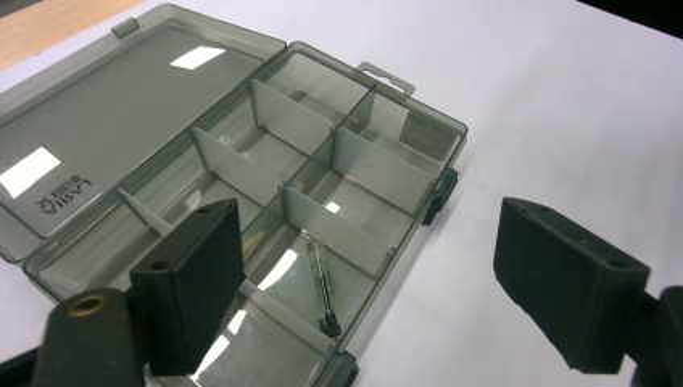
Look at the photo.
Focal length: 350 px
Please report the distance between the lens and the point at (285, 186). Answer: Close to 7.0 inches.
Next, the distance between the screw near (321, 284) and the point at (529, 49). Answer: Looks like 11.3 inches.
How far into the scene is the screw near (321, 284), counting from the camera? Answer: Approximately 7.4 inches.
Less than 4.1 inches from the camera: is that where the point at (332, 286) is? Answer: No.
What margin of depth does the point at (100, 162) have over the point at (2, 234)? Answer: 1.3 inches.
which one closer to camera, the point at (529, 49) or the point at (163, 229)? Answer: The point at (163, 229) is closer to the camera.
distance camera the point at (369, 174) Answer: Somewhere near 8.4 inches.
